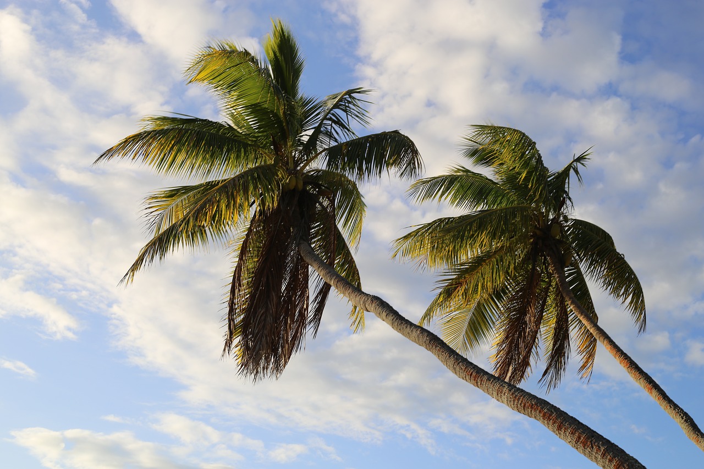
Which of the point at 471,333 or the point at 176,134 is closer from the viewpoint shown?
the point at 176,134

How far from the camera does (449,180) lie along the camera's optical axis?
48.7ft

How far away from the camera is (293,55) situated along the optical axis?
525 inches

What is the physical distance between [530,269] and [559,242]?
85 centimetres

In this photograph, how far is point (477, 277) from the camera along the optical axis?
14.6 metres

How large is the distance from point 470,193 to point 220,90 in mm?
5763

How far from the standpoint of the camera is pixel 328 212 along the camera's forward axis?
41.8 ft

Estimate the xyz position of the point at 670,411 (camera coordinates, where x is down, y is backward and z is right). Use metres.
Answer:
(2.95, -11.34, 5.31)

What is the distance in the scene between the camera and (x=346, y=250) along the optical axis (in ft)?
45.7

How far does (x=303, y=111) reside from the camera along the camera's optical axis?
12664mm

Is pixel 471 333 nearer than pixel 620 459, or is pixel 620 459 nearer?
pixel 620 459

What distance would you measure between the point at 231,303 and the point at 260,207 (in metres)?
1.75

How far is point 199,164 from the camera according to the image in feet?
38.8

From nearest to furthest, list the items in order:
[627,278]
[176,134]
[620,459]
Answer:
[620,459]
[176,134]
[627,278]

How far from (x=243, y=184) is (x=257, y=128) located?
2032 millimetres

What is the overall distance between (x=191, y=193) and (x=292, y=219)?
1888mm

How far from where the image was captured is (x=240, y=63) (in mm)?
12273

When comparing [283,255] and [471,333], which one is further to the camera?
[471,333]

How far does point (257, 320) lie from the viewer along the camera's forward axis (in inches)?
453

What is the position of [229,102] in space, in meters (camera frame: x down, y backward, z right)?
(-2.47, -12.72, -2.29)

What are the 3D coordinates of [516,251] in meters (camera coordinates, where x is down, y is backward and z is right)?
(0.37, -14.61, 3.53)

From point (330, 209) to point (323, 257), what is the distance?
37.6 inches

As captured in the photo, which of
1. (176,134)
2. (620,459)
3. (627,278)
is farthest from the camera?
(627,278)
